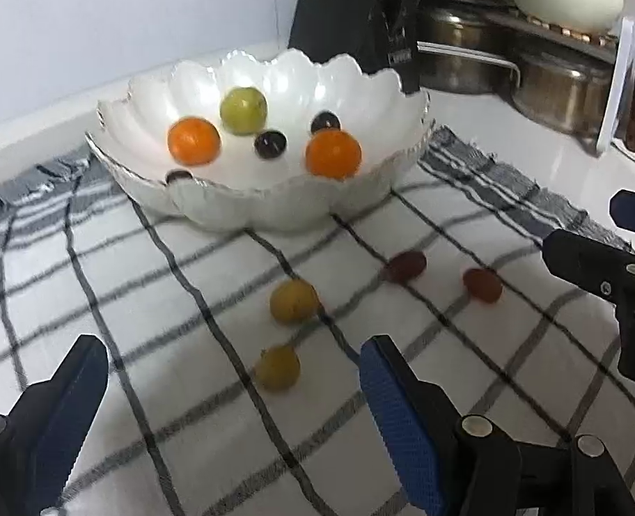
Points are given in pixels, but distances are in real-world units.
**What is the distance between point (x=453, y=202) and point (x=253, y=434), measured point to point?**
The straight-line distance between point (x=453, y=202) and point (x=253, y=434) is 9.8 inches.

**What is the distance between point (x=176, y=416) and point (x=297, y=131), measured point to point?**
The straight-line distance between point (x=176, y=416) and point (x=297, y=131) is 11.9 inches.

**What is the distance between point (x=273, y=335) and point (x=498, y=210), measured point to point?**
The straight-line distance between point (x=273, y=335) and point (x=498, y=210) is 8.8 inches.

